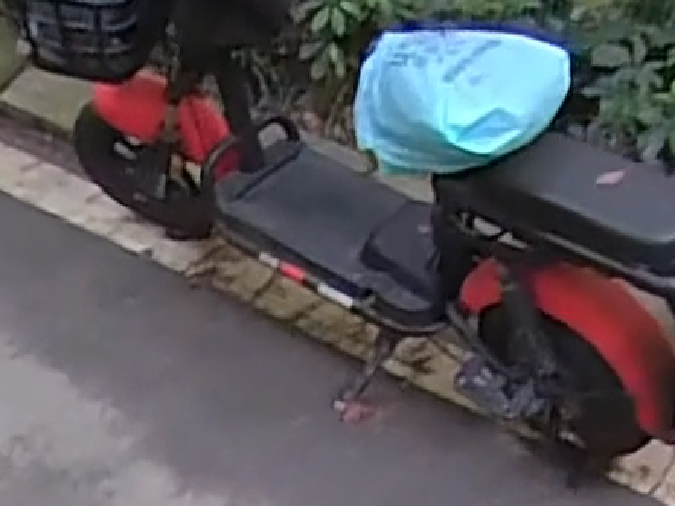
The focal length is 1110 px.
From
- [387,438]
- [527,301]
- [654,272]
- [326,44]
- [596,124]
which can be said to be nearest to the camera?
[654,272]

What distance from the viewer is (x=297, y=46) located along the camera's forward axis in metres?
2.541

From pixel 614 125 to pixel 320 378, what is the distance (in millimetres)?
692

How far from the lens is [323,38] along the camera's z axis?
8.076ft

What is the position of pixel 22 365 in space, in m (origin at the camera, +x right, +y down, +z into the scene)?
(-0.549, 0.196, 1.991)

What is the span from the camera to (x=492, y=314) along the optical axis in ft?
5.496

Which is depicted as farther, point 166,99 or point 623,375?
point 166,99

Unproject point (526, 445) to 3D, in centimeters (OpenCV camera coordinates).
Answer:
(31.1, 31.7, 181.1)

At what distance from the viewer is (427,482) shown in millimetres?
1749

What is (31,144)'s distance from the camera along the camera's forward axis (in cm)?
263.6

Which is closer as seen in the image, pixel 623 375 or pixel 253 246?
pixel 623 375

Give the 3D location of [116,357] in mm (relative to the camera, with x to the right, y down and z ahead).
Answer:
(-376, 179, 1936)

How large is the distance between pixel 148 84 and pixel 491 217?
78.2cm

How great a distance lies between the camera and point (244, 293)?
2167 millimetres

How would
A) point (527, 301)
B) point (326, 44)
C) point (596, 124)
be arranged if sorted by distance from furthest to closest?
point (326, 44) → point (596, 124) → point (527, 301)

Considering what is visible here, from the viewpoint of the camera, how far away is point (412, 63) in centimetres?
154.2

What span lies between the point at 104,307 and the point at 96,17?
0.544 meters

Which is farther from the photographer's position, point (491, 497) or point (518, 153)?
point (491, 497)

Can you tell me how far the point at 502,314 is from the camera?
1660mm

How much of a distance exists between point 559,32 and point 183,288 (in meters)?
1.024

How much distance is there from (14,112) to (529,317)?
155.8cm

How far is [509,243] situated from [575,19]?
3.788ft

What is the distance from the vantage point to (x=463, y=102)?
4.704 feet
